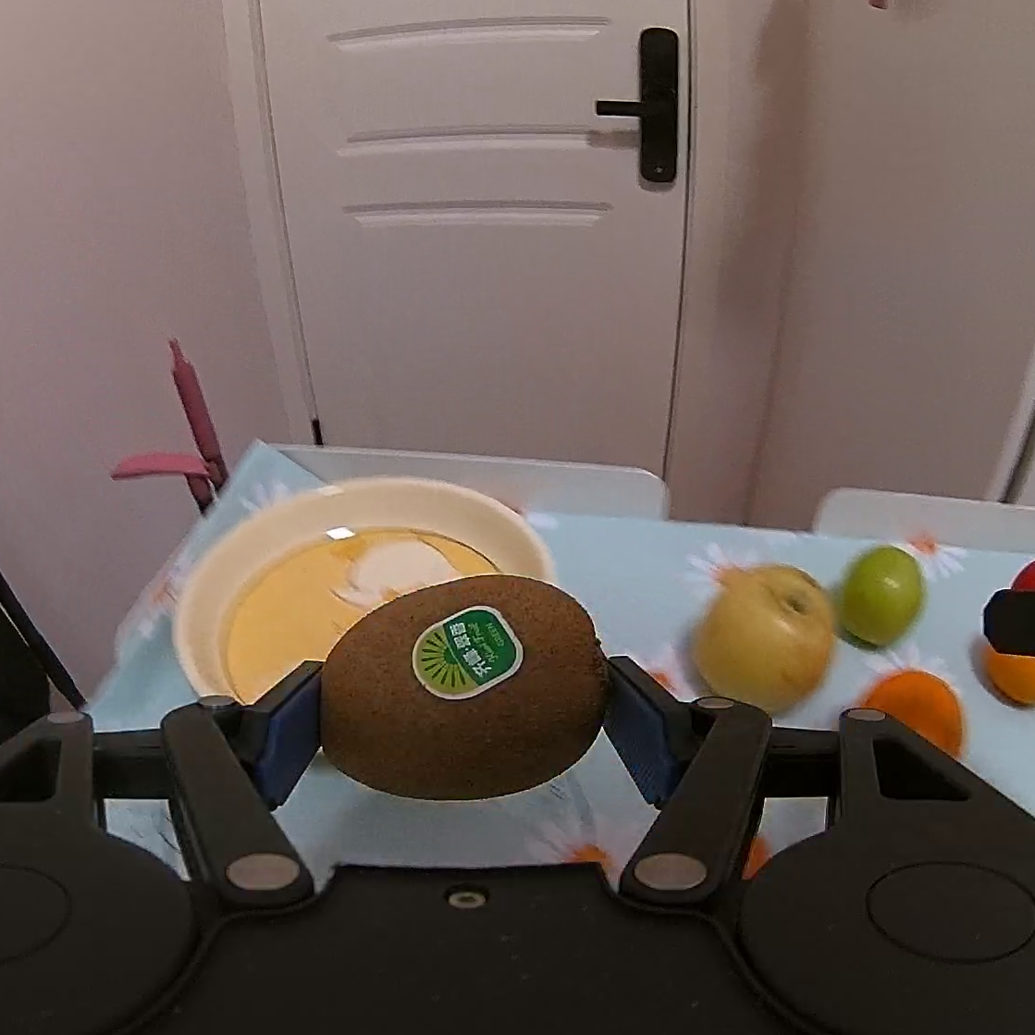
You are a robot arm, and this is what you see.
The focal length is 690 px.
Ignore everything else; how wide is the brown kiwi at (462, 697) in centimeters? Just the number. 5.7
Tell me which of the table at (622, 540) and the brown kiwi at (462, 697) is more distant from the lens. table
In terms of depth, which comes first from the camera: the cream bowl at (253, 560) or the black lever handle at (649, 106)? cream bowl
